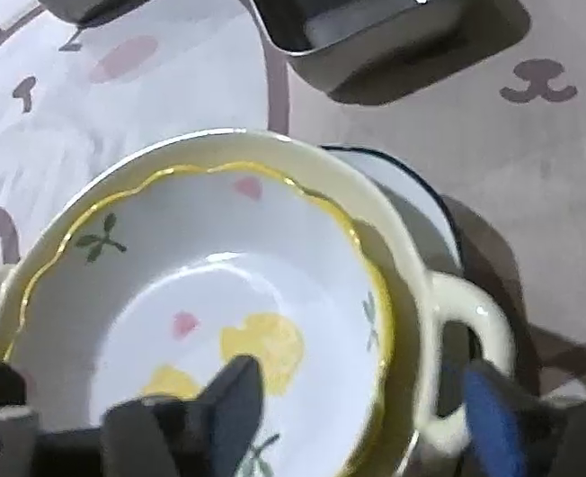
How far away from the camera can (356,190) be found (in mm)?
231

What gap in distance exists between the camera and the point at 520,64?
0.314 m

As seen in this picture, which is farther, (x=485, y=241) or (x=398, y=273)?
(x=485, y=241)

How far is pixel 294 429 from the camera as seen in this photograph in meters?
0.230

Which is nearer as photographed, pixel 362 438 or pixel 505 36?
pixel 362 438

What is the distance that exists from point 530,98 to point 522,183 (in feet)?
0.160

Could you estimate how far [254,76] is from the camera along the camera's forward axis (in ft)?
1.207

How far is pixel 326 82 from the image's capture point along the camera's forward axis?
0.328 m

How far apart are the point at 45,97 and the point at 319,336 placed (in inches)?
11.23

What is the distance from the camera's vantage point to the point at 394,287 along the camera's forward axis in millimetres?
214

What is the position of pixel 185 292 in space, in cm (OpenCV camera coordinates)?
(-4.5, 2.2, 27.4)

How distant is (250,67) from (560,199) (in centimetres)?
19.0

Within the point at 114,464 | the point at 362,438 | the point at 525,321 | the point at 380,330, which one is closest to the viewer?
the point at 114,464

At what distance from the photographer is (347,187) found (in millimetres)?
233

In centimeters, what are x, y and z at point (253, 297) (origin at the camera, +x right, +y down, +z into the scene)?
(-1.5, 2.3, 26.2)

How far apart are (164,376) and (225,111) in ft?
0.531

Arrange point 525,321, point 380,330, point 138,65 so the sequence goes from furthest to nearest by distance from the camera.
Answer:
1. point 138,65
2. point 525,321
3. point 380,330

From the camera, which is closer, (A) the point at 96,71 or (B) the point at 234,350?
(B) the point at 234,350

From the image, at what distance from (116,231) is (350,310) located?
10.4 cm

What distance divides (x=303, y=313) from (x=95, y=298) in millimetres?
92

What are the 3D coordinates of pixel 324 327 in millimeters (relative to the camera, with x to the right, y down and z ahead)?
(11, 32, 242)

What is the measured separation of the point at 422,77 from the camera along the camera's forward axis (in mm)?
330

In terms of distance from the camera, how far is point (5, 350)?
10.26 inches
